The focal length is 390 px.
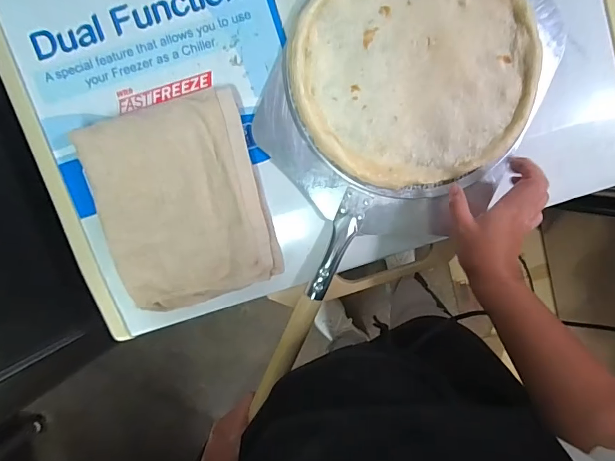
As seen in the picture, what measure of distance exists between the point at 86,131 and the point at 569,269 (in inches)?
49.67

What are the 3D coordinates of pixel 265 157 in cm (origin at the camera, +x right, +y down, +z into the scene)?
(-4.7, -9.0, 48.4)

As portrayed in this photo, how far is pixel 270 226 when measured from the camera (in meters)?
0.481

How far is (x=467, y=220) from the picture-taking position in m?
0.389

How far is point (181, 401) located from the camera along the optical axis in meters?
1.329

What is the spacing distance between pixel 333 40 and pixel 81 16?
28.9cm

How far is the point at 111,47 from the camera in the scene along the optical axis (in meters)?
0.485

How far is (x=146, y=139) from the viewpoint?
0.471 m

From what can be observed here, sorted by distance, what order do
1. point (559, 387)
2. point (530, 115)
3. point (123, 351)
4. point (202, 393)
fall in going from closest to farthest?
1. point (559, 387)
2. point (530, 115)
3. point (123, 351)
4. point (202, 393)

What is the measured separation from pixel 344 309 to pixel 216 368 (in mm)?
469

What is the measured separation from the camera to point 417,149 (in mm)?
447

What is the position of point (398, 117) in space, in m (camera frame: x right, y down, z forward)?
(0.109, -0.133, 0.443)

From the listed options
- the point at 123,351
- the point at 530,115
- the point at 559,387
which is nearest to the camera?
the point at 559,387

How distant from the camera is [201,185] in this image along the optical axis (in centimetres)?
47.5

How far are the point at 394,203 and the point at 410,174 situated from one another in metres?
0.041

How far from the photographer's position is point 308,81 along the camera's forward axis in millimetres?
447

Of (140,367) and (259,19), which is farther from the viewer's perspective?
(140,367)

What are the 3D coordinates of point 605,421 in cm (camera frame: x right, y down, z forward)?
(23.3, 15.0, 27.3)

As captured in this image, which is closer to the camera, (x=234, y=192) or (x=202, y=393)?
(x=234, y=192)

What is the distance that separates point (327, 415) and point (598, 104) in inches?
18.90

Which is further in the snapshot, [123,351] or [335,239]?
[123,351]

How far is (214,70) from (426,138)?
261mm

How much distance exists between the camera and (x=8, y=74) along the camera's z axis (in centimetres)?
49.9
